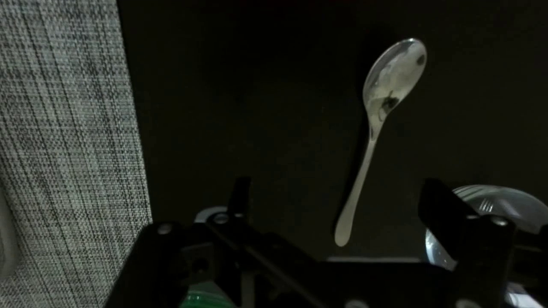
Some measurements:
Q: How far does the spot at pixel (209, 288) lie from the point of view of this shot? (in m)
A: 0.251 metres
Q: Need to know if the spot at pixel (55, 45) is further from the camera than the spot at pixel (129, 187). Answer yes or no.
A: no
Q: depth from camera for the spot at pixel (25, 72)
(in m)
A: 0.176 metres
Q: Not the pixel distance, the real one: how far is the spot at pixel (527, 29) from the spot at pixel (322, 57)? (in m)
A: 0.128 metres
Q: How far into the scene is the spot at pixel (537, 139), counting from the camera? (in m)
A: 0.240 metres
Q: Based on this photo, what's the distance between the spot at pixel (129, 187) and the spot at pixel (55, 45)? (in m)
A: 0.099 metres
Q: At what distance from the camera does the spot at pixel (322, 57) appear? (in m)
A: 0.190 metres
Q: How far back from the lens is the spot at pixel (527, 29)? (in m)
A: 0.194 metres
